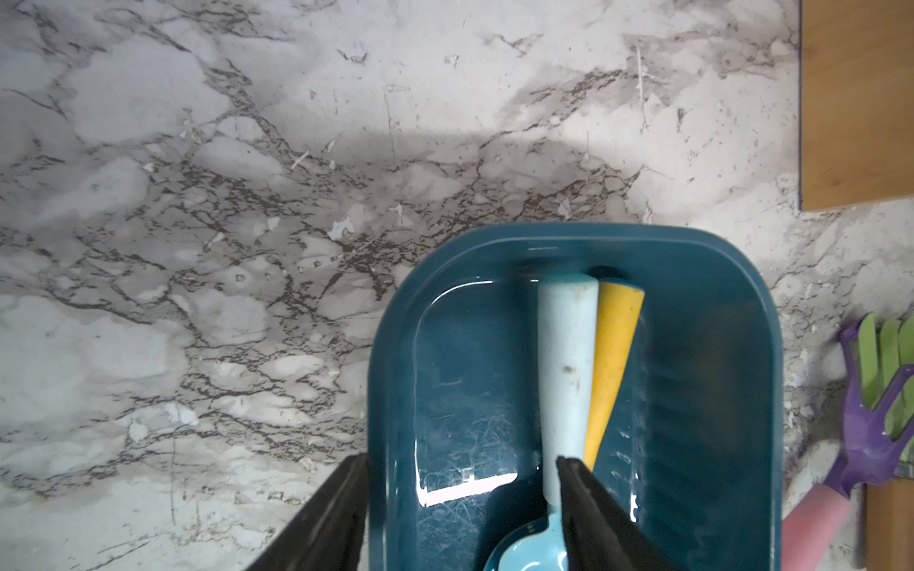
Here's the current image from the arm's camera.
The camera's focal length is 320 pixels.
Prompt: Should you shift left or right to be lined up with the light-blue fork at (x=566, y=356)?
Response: right

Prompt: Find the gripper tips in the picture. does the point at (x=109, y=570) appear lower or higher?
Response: lower

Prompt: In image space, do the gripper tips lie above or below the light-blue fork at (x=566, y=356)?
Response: below

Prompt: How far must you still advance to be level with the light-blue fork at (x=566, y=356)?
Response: 58 mm

